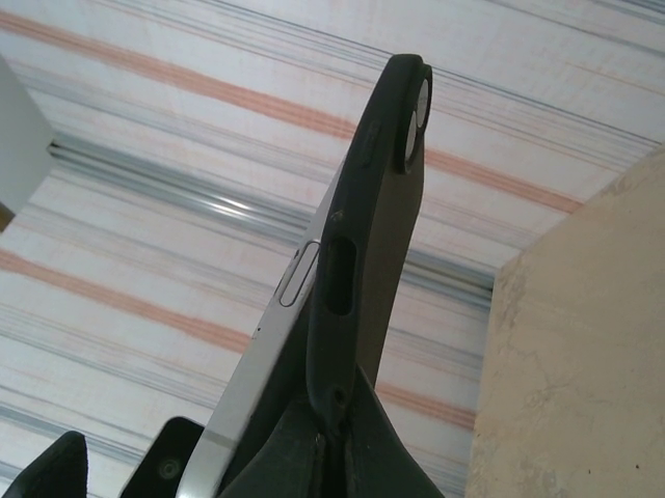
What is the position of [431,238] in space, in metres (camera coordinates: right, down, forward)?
(0.189, -0.016, 0.761)

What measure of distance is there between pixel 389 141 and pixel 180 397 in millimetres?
710

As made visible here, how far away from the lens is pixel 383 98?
4.60 inches

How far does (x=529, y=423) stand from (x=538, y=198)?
305mm

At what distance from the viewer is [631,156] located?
472 mm

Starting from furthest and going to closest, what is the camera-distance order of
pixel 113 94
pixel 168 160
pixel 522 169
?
pixel 168 160, pixel 113 94, pixel 522 169

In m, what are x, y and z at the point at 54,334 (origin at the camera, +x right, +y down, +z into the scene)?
(-0.487, 0.156, 0.718)

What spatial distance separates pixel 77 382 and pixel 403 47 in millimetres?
723

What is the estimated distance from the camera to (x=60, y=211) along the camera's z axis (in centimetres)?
81.5

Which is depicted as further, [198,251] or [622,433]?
[198,251]

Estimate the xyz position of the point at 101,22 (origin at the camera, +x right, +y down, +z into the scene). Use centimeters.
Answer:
(-30.8, -30.2, 54.6)

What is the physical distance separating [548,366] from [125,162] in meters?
0.836

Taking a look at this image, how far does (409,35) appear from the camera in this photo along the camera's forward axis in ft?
1.410

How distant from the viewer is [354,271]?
89 mm

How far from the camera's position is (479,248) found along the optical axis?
2.424ft

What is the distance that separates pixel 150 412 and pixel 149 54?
0.563m

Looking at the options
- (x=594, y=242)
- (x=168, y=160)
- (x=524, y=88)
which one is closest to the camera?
(x=524, y=88)

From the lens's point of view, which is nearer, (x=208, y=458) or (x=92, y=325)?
(x=208, y=458)

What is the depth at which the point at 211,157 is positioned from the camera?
74.7cm

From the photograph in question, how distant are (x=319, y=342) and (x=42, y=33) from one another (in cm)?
74.8

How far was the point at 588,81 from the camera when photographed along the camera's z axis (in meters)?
0.412

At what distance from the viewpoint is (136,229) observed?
0.816 m

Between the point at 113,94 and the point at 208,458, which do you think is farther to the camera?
the point at 113,94
